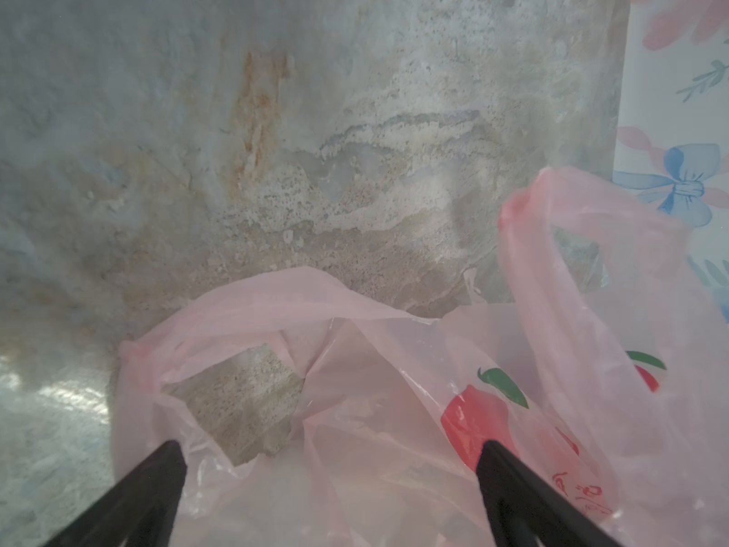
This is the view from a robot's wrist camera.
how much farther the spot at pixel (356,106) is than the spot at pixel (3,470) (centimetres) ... 5.9
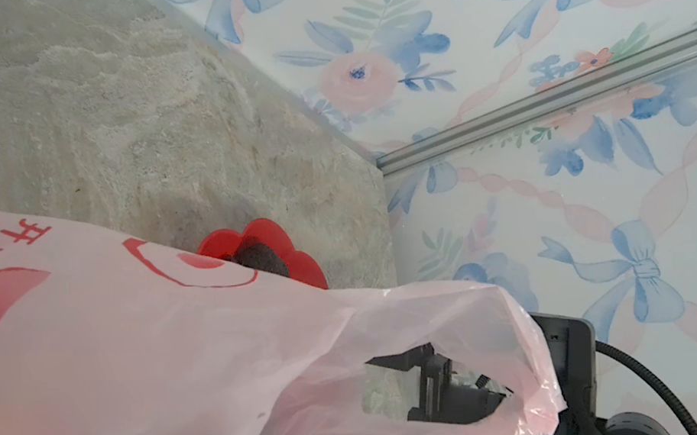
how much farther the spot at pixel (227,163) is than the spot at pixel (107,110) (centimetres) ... 12.8
